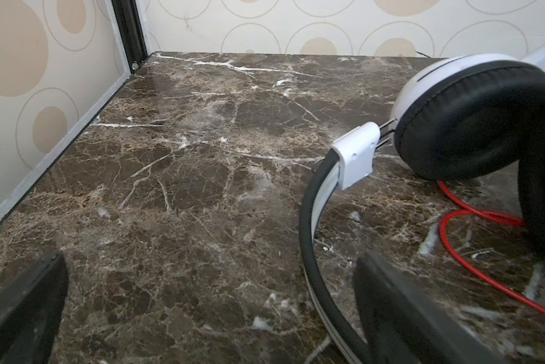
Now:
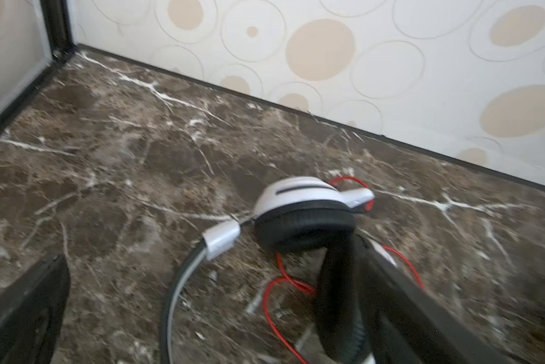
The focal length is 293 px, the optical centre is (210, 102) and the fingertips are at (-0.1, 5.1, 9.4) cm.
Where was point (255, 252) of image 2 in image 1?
[405, 187]
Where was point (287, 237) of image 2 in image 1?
[455, 122]
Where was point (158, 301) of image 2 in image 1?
[288, 247]
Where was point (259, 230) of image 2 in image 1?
[408, 135]
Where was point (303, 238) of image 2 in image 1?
[478, 134]
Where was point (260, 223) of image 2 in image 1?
[406, 126]
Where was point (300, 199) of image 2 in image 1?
[460, 68]
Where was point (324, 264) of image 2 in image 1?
[524, 170]
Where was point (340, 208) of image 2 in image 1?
[530, 67]
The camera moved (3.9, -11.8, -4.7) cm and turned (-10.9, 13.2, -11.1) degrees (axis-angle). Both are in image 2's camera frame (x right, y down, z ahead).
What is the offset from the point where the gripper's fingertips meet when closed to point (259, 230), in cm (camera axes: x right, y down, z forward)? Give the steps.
In image 1: (408, 135)
Lens distortion: small
Without the rotation = (408, 135) rotated by (10.9, -13.2, 11.1) degrees = (317, 106)
Parallax in y = 106 - 230 = -124 px
Pixels from centre = 106 - 102 = 4 px
Depth = (focal length * move down - pixels from centre * move ahead) / parallax = (293 * (-11.8) - 4 * (-4.7)) / (-124) = (-3457.4 - (-18.8)) / (-124) = -3438.6 / (-124) = 27.7 cm
Right of the camera ~ 4.7 cm
Down from the camera ~ 11.4 cm
From the fingertips = (right, down, depth) - fingertips = (4.7, 11.4, 27.7) - (-0.1, 5.1, 9.4) = (4.8, 6.3, 18.3) cm
Between the fingers? no
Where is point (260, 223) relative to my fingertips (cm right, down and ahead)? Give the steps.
In image 1: (406, 126)
Lens distortion: small
Without the rotation = (406, 126) rotated by (10.9, -13.2, 11.1) degrees = (317, 98)
Parallax in y = 98 - 223 = -125 px
Pixels from centre = 98 - 102 = -4 px
Depth = (focal length * move down - pixels from centre * move ahead) / parallax = (293 * (-11.8) - (-4) * (-4.7)) / (-125) = (-3457.4 - 18.8) / (-125) = -3476.2 / (-125) = 27.8 cm
Right of the camera ~ 4.8 cm
Down from the camera ~ 10.7 cm
From the fingertips = (right, down, depth) - fingertips = (4.8, 10.7, 27.8) - (-0.1, 5.1, 9.4) = (4.9, 5.6, 18.4) cm
Between the fingers? no
